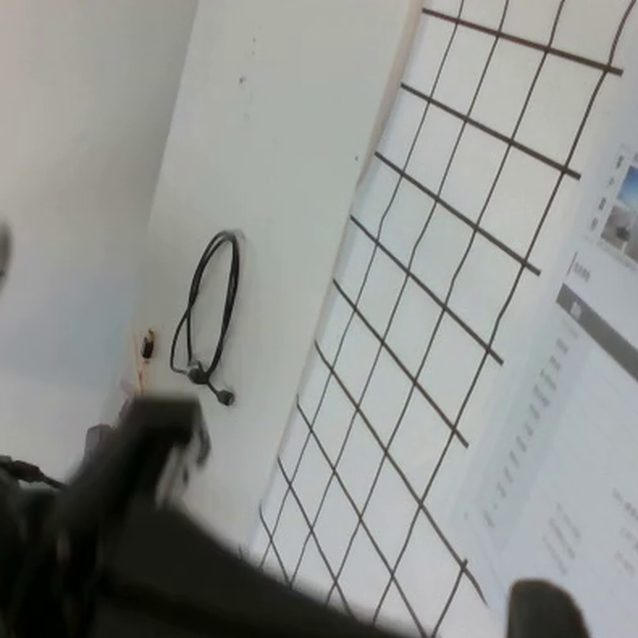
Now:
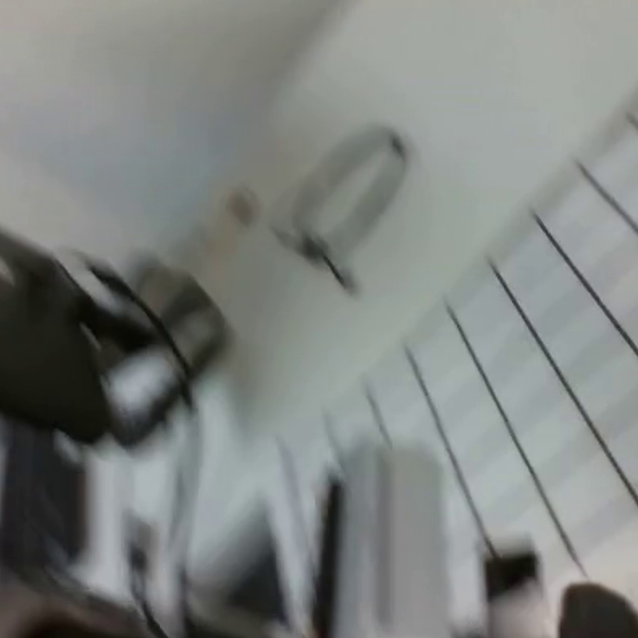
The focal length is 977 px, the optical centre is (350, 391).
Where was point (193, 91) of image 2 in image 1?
[87, 253]
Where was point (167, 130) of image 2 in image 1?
[78, 297]
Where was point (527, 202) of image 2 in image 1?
[327, 269]
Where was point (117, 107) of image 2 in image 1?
[24, 293]
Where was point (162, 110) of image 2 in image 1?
[66, 281]
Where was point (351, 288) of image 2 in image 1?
[227, 401]
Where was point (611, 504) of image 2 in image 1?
[431, 563]
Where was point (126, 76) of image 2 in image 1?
[21, 263]
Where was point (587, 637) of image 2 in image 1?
on the gripper
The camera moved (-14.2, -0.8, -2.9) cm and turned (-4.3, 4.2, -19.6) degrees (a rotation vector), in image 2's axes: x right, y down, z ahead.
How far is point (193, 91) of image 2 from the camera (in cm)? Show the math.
Same point in image 1: (87, 253)
Lens distortion: small
Without the rotation = (87, 253) rotated by (4.3, -4.2, 19.6) degrees = (82, 79)
Shift in x = 82 − 193 = -111 px
Pixels from centre = 82 − 350 = -268 px
Depth = (focal length × move right − pixels from centre × move ahead) ÷ shift = (977 × (-14.2) − (-268) × (-2.9)) ÷ (-111) = (-13873.4 − 777.2) ÷ (-111) = -14650.6 ÷ (-111) = 132.0 cm
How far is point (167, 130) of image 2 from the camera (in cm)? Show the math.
Same point in image 1: (78, 297)
Lens distortion: small
Without the rotation = (78, 297) rotated by (4.3, -4.2, 19.6) degrees = (58, 119)
Shift in x = 58 − 167 = -109 px
Pixels from centre = 58 − 350 = -292 px
Depth = (focal length × move right − pixels from centre × move ahead) ÷ shift = (977 × (-14.2) − (-292) × (-2.9)) ÷ (-109) = (-13873.4 − 846.8) ÷ (-109) = -14720.2 ÷ (-109) = 135.0 cm
